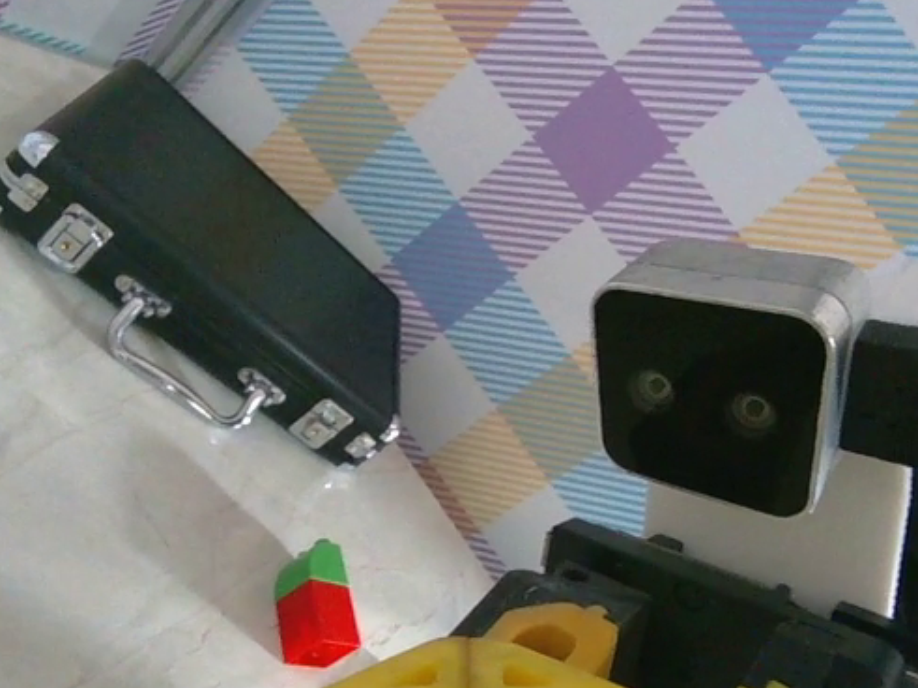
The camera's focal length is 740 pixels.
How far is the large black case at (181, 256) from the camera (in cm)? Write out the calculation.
Physical size ≈ 29.1 cm
Endpoints: (41, 125), (382, 445)
Size in pixels = √((382 − 41)² + (445 − 125)²) = 468 px
Distance = focal length × physical size / size in pixels = 740 × 29.1 / 468 = 46.0 cm
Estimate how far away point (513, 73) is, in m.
0.645
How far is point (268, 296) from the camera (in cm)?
50.2
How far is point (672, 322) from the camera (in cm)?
12.6
